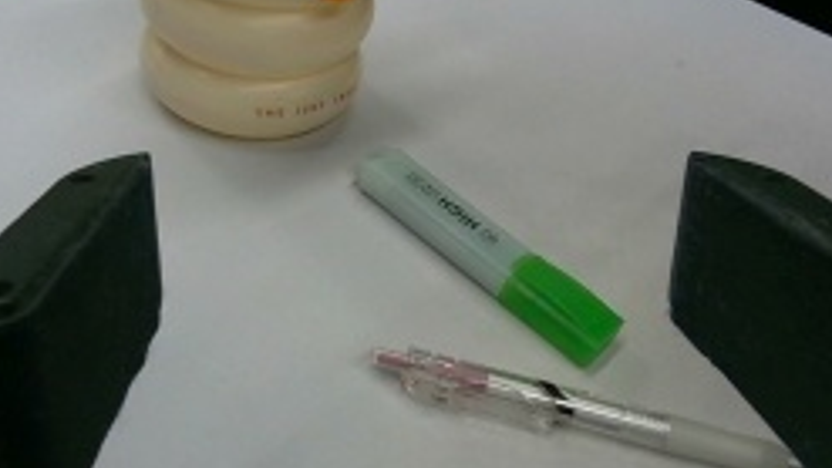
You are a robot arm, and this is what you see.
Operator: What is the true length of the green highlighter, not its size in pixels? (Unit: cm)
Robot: 11.6 centimetres.
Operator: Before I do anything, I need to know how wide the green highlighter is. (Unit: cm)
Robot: 2.2 centimetres.
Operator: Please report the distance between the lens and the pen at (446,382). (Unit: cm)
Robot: 24.1 centimetres.
